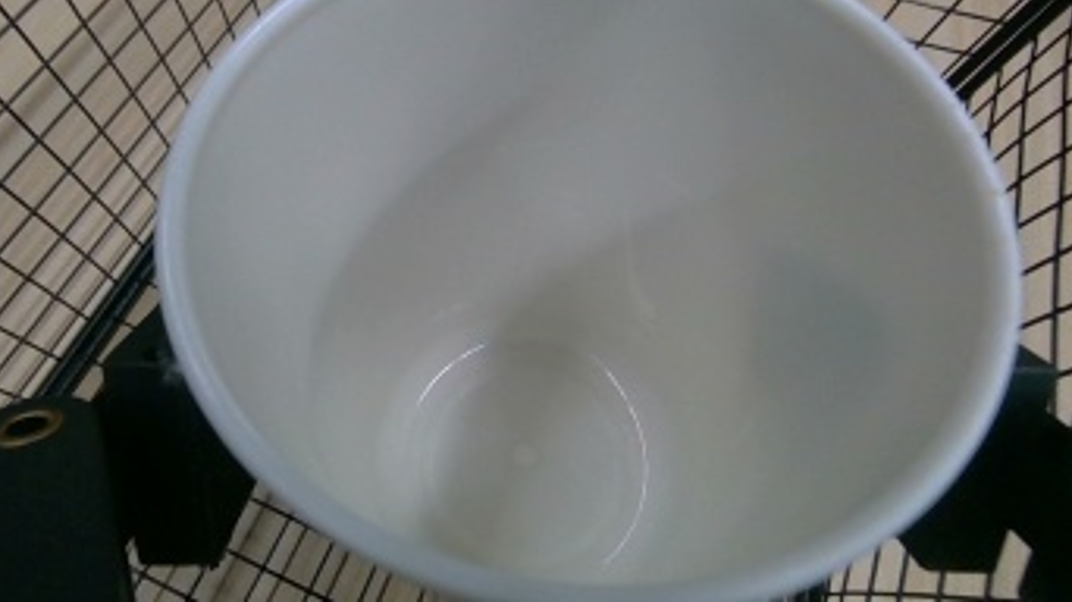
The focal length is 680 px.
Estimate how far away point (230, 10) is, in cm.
25.4
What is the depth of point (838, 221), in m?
0.069
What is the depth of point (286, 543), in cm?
17.6
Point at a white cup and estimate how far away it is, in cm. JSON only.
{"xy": [590, 233], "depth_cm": 9.9}
